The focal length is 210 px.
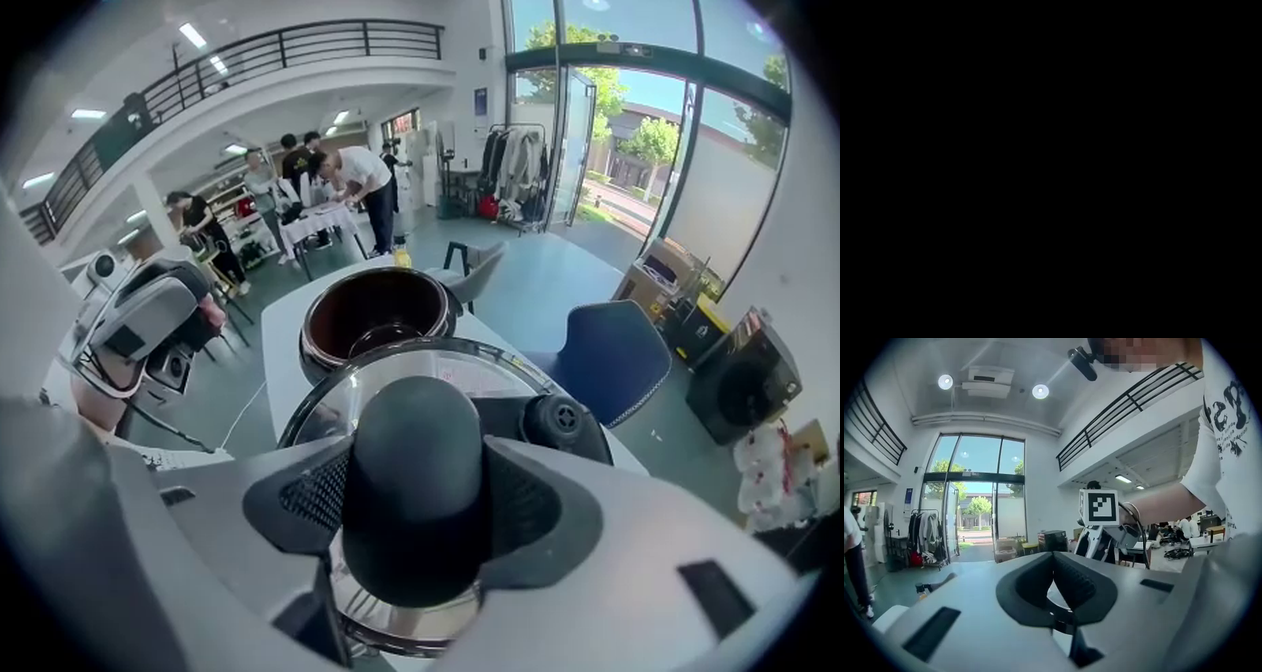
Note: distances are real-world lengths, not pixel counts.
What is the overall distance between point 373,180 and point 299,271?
6.336 ft

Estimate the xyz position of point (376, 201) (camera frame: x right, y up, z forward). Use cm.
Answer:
(-57.3, 177.8, 243.0)

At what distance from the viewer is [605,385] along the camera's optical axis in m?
0.730

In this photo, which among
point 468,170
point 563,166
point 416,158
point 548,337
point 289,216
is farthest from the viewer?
point 416,158

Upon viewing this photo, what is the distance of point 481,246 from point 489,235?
53.7 cm

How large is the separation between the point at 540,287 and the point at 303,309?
2517mm

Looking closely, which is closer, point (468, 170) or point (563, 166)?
point (563, 166)

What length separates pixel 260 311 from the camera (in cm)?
248.0

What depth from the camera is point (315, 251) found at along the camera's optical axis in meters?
3.621

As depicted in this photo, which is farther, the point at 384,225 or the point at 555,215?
the point at 555,215

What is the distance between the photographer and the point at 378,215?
8.431ft

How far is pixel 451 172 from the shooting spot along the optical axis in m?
3.969

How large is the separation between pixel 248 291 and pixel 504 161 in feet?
16.161

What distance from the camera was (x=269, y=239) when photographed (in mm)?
3909

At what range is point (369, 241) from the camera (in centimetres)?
357.1

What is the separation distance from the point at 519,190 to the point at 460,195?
1.588m

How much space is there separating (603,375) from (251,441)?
237.1 centimetres

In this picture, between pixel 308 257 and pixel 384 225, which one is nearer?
pixel 384 225

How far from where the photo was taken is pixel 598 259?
8.895ft

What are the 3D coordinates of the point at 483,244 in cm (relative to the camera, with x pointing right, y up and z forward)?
(105.0, 154.5, 323.1)

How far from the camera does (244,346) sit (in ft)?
6.717

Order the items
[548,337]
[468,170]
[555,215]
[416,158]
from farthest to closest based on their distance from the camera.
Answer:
[416,158] > [468,170] > [555,215] > [548,337]

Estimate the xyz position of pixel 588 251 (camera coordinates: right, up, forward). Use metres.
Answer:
(2.900, 1.465, 2.871)
